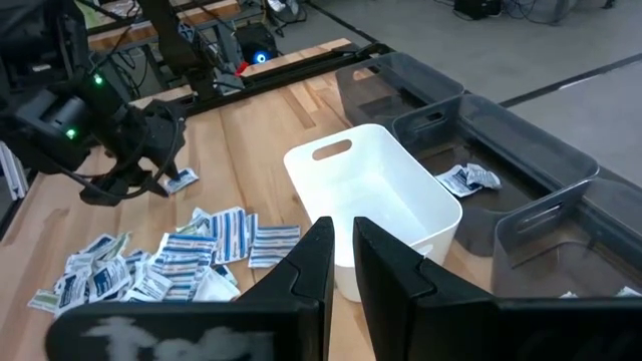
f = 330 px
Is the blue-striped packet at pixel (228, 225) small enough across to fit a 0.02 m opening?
no
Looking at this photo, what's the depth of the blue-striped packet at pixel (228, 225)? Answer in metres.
~0.441 m
